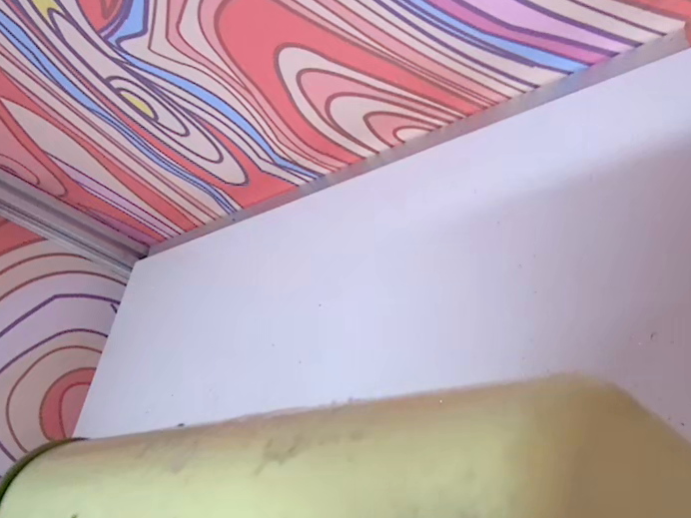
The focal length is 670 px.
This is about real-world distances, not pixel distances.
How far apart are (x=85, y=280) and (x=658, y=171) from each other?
74.9 centimetres

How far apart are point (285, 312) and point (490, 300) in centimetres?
22.7

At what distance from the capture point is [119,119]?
72.3cm

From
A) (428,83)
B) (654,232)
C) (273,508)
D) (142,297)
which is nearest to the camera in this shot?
(273,508)

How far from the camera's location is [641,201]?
0.368 meters

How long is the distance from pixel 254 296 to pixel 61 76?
247 mm

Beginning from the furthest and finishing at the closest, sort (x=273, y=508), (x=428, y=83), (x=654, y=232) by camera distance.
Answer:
1. (x=428, y=83)
2. (x=654, y=232)
3. (x=273, y=508)

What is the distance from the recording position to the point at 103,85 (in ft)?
2.258

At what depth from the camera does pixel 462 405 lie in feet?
0.287

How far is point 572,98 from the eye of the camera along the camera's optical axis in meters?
0.454

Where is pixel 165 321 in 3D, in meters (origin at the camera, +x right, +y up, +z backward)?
(-0.178, -0.067, -0.771)

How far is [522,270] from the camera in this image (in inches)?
16.33

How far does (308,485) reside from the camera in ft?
0.323

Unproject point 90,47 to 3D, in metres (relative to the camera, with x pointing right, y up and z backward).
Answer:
(-0.199, 0.159, -0.652)

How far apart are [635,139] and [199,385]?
44.0 cm

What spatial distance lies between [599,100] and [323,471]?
0.399 meters

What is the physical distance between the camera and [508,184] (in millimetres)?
461

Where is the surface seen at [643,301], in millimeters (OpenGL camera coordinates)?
(160, -21, -335)

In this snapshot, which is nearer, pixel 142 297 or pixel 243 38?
pixel 243 38

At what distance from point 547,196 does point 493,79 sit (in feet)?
0.395

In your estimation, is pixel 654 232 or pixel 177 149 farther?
pixel 177 149

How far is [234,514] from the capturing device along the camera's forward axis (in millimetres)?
106
